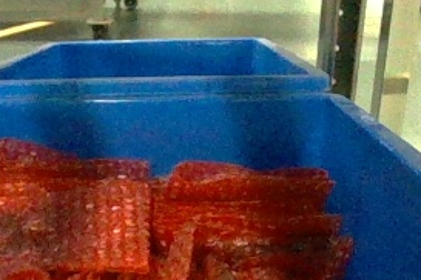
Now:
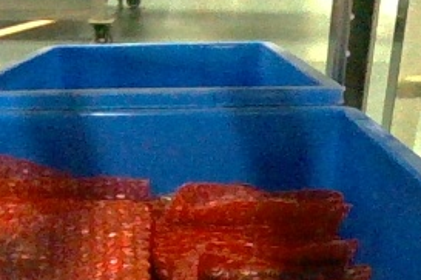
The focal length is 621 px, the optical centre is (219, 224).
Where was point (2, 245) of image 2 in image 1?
[13, 219]
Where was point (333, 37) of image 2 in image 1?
[323, 34]
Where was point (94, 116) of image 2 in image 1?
[97, 102]
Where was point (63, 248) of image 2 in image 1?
[70, 220]
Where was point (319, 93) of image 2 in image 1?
[307, 80]
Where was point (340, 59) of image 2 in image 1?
[329, 53]
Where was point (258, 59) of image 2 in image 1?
[251, 52]
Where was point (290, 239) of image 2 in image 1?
[279, 213]
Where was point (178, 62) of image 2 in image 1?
[175, 57]
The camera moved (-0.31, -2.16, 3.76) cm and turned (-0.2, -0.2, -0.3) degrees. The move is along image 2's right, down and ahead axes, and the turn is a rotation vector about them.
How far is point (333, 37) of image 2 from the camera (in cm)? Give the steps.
In image 1: (323, 34)
Lens distortion: small
With the camera's turn undone = (323, 34) rotated by (0.2, 0.2, 0.3) degrees = (326, 32)
Parallax in x = 326 - 333 = -7 px, too small to triangulate
Estimated depth ≈ 81.8 cm
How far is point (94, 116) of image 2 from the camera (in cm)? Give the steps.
In image 1: (97, 102)
Lens distortion: small
With the camera's turn undone = (97, 102) rotated by (0.2, 0.2, 0.3) degrees = (100, 99)
Parallax in y = 99 - 116 = -17 px
Pixels from centre = 99 - 224 = -125 px
Depth = (focal length × move down - pixels from centre × move ahead) / parallax = (621 × (-2.16) - (-125) × 3.76) / (-17) = (-1341.36 - (-470)) / (-17) = -871.36 / (-17) = 51.3 cm
